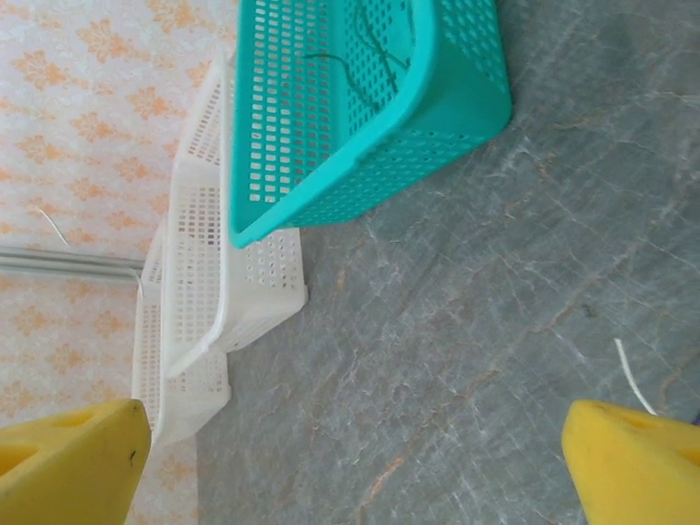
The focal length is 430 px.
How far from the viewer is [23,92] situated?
1.796 ft

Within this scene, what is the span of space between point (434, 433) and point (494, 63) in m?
0.24

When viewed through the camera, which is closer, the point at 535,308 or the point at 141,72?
the point at 535,308

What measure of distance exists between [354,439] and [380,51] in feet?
1.13

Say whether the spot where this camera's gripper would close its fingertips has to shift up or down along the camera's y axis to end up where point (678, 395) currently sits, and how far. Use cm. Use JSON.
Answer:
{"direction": "down", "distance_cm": 2.2}

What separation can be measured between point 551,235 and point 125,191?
0.72m

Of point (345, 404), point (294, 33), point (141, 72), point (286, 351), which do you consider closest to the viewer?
point (345, 404)

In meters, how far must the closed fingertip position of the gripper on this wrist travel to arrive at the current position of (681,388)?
0.16

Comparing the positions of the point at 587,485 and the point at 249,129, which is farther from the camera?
the point at 249,129

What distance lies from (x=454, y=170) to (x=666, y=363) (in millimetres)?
173

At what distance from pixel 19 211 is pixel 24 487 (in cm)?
84.9

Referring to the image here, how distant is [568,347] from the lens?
0.22 m

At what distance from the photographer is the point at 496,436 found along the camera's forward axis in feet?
0.81

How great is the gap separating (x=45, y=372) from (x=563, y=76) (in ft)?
2.90

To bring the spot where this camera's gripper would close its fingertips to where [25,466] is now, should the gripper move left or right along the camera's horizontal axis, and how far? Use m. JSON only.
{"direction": "left", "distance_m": 0.050}

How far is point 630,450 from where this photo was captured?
0.238 feet

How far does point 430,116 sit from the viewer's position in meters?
0.21

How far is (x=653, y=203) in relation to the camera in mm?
193

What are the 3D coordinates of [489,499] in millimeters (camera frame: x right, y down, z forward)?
(78, 140, 246)

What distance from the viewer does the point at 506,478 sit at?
0.24 meters

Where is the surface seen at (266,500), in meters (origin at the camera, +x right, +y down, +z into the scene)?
(-0.103, 0.281, 0.494)

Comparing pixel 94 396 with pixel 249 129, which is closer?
pixel 249 129

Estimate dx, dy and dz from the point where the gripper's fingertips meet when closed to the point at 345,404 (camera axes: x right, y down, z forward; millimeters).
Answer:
(-9, 95, 288)

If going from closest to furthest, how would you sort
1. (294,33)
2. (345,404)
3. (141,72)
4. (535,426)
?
(535,426), (345,404), (294,33), (141,72)

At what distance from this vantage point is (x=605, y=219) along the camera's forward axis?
0.21 m

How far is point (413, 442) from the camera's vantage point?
0.996 ft

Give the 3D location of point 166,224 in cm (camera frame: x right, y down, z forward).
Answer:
(-30.1, -5.5, 68.4)
